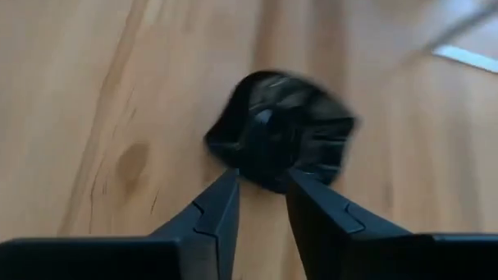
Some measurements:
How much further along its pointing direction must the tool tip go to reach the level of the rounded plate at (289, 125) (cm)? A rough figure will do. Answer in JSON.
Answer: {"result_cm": 7}
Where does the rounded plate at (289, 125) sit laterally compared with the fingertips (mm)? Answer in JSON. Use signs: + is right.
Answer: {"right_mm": 22}
